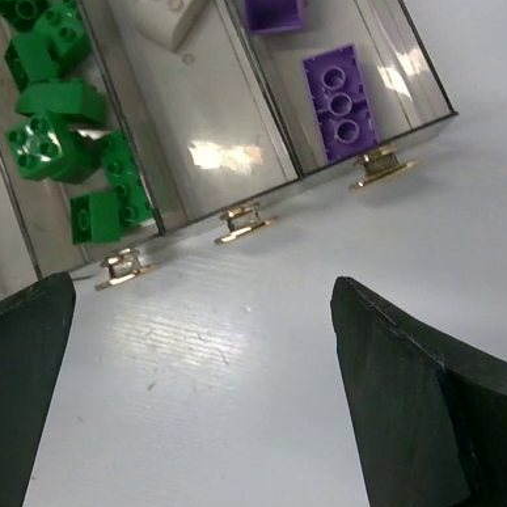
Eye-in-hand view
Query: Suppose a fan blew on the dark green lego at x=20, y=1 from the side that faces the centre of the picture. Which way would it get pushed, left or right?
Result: left
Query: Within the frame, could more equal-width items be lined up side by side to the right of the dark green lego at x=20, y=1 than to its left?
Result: yes
